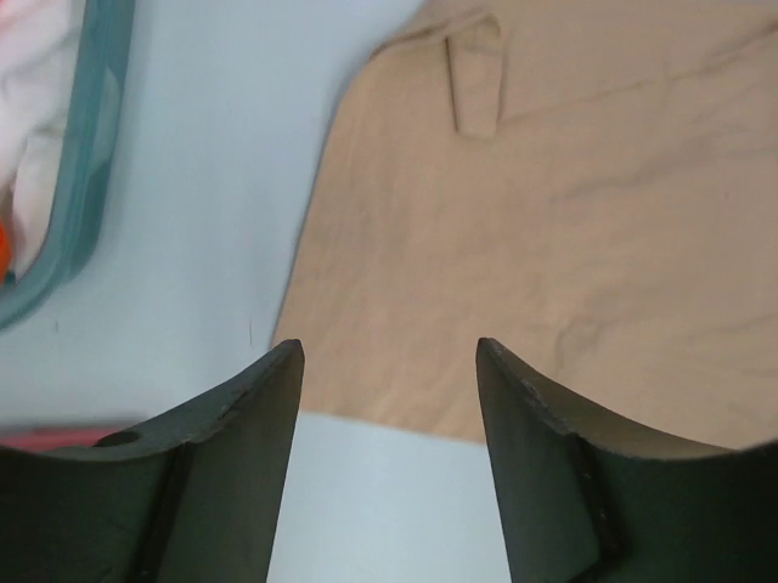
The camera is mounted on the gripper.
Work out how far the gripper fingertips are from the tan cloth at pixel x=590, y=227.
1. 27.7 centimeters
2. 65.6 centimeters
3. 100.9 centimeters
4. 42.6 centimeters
1
